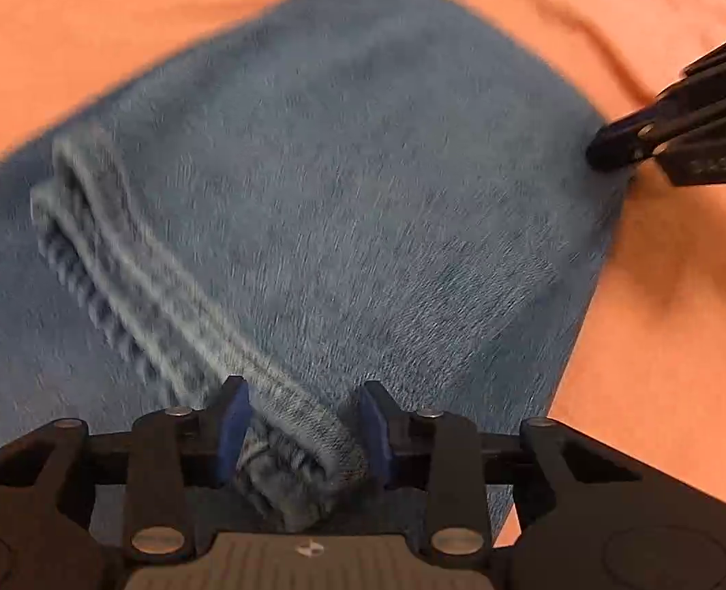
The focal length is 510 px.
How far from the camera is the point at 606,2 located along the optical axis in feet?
1.241

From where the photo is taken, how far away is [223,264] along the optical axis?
0.177 meters

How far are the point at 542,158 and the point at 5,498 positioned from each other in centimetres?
25.3

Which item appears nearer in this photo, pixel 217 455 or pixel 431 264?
pixel 217 455

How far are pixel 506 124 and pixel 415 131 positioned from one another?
55mm

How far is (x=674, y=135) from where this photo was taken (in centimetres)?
22.5

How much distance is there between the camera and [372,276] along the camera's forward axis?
18.5 centimetres

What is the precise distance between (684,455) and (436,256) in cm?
15.8

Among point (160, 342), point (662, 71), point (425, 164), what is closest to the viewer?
point (160, 342)

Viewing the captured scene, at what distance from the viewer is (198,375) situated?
0.524 feet

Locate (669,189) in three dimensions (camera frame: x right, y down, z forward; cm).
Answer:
(20.4, -6.5, 28.5)

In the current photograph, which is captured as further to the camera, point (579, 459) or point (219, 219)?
point (219, 219)

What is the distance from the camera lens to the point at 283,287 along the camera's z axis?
177 mm

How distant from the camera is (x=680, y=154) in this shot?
215 mm

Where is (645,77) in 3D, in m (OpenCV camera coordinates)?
(0.221, -0.159, 0.319)

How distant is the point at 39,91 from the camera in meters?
0.236

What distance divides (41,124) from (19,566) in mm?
255
